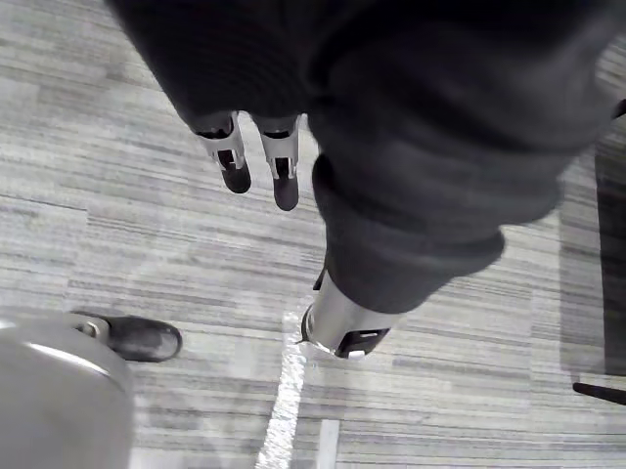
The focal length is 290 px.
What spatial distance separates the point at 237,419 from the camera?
52.9cm

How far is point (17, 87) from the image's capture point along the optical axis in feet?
1.656

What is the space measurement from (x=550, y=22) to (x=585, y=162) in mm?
1177

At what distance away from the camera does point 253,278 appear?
56.7cm

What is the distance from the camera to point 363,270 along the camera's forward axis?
9.0 centimetres

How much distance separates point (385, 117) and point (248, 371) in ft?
1.887

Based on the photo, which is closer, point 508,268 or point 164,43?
point 164,43

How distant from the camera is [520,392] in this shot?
719 millimetres

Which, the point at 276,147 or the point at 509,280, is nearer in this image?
the point at 276,147

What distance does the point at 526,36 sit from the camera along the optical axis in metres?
0.037

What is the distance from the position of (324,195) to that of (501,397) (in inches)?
33.12

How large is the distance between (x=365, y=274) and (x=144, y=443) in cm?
59.6

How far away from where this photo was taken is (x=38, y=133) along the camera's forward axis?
507 millimetres

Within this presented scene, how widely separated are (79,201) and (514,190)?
647mm

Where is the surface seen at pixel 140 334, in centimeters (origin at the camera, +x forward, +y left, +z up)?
(49.0, 30.2, -15.1)

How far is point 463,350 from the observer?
0.687 metres

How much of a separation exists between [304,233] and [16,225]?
0.488m

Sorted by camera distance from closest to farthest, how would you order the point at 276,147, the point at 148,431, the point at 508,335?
the point at 276,147
the point at 148,431
the point at 508,335

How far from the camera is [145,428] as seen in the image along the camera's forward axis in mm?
491

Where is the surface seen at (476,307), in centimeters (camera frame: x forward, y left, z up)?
(71.3, -37.4, -15.3)

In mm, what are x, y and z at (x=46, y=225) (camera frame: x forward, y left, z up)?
(495, 466, 32)

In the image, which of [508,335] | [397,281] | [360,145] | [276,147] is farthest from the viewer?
[508,335]

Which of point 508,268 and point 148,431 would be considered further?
point 508,268
